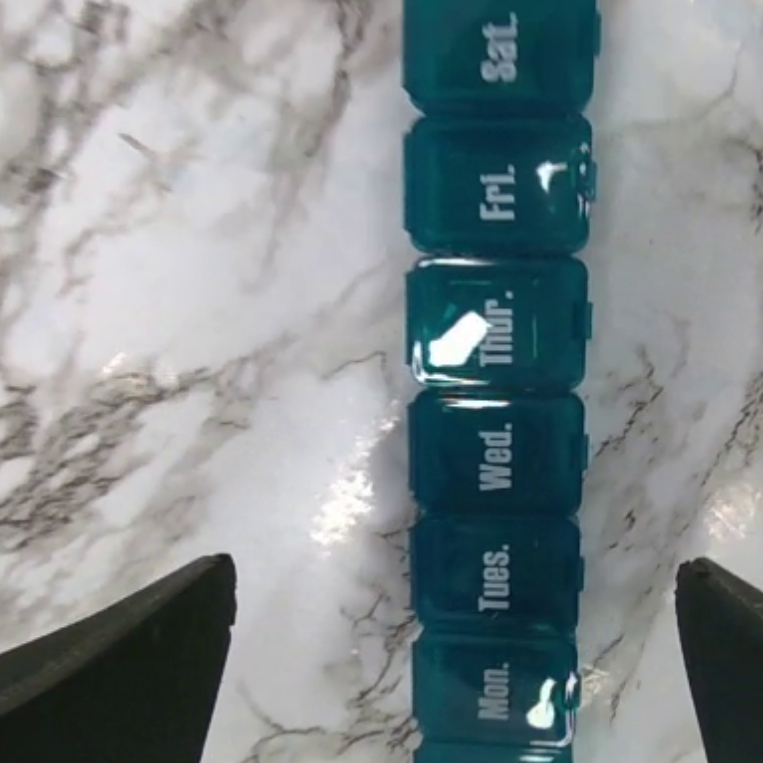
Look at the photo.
viewer distance to the teal pill-organiser strip at (497, 60)	6.2 inches
L/R offset to the teal pill-organiser strip at (497, 60)	0.3 inches to the right
